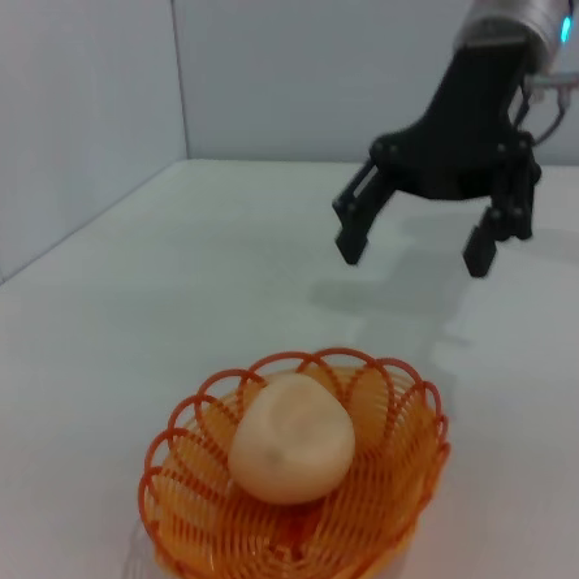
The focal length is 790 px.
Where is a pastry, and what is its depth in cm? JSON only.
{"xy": [293, 439], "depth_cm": 37.2}
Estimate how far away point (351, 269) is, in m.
0.655
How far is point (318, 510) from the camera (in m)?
0.372
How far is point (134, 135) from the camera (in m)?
0.868
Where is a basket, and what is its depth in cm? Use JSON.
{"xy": [208, 519], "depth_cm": 36.4}
